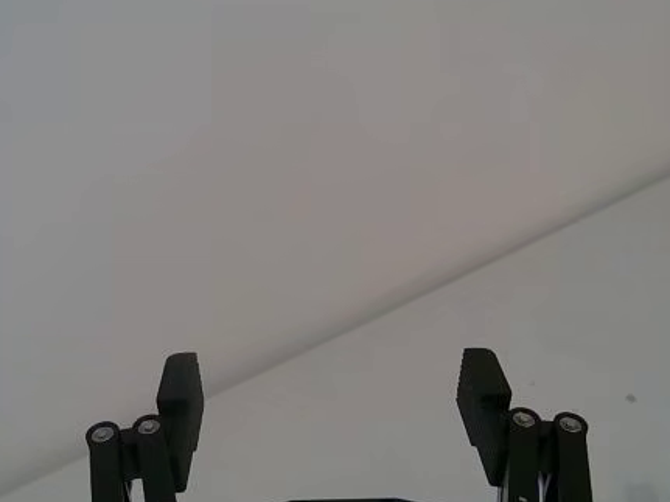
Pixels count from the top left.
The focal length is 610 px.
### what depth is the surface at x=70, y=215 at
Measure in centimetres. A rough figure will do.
Around 32 cm.

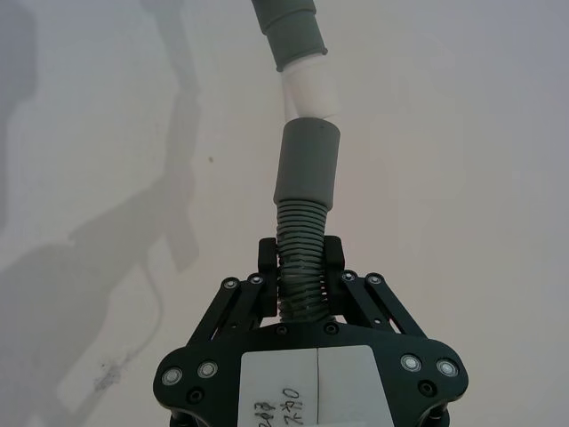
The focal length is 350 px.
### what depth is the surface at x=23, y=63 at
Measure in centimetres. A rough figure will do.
Around 15 cm.

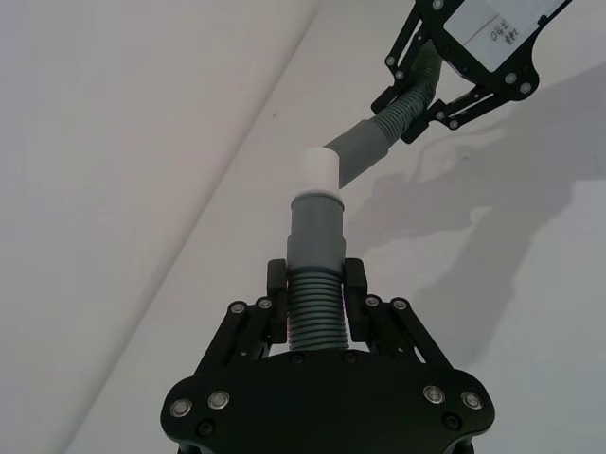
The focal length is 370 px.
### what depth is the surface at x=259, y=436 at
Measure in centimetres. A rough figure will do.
Around 9 cm.

